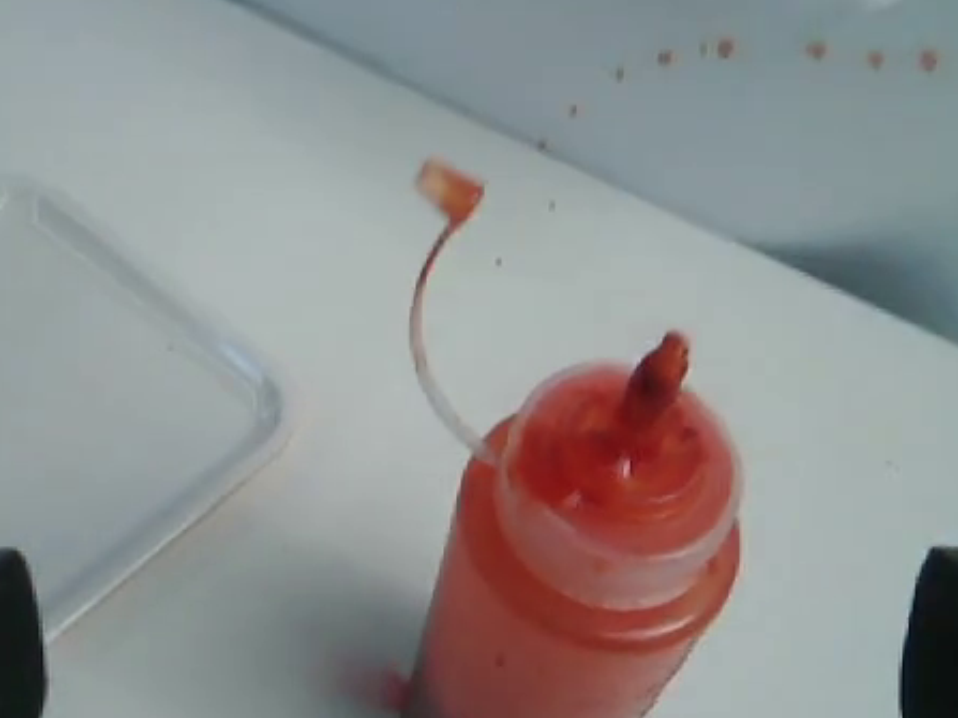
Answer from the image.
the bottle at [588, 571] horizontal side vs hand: right
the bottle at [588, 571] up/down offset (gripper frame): down: 45 millimeters
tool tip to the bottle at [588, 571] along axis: 100 millimeters
